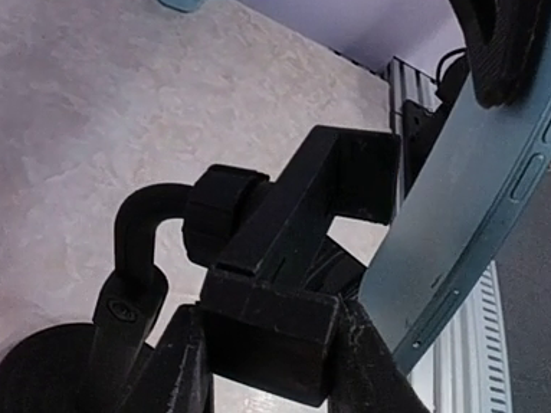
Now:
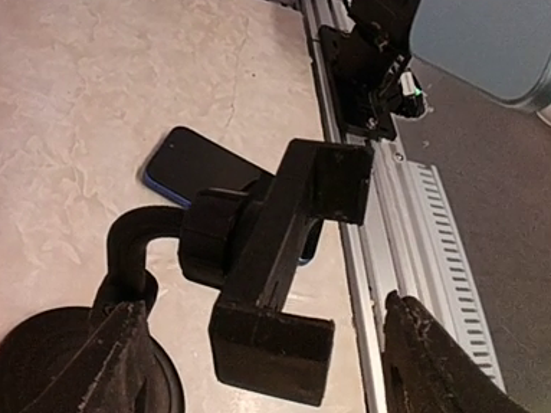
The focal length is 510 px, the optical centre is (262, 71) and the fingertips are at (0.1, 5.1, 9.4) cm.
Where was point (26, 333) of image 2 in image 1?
[43, 342]
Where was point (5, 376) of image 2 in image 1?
[10, 380]
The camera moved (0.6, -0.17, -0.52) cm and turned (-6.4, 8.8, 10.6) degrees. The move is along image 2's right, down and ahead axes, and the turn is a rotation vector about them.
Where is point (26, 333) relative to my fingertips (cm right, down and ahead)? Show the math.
In image 1: (43, 342)
Lens distortion: too large to triangulate
Depth ≈ 23.9 cm
Right of the camera ≈ -13.2 cm
Down from the camera ≈ 14.7 cm
Offset = (right, down, depth) − fingertips = (-13.2, 14.7, 23.9) − (0.1, 5.1, 9.4) = (-13.3, 9.6, 14.5) cm
Between the fingers? no
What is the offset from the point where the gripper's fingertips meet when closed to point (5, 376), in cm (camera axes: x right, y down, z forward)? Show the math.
In image 1: (10, 380)
Lens distortion: too large to triangulate
Depth ≈ 21.4 cm
Right of the camera ≈ -13.7 cm
Down from the camera ≈ 16.3 cm
Offset = (right, down, depth) − fingertips = (-13.7, 16.3, 21.4) − (0.1, 5.1, 9.4) = (-13.8, 11.2, 12.0) cm
Between the fingers? no
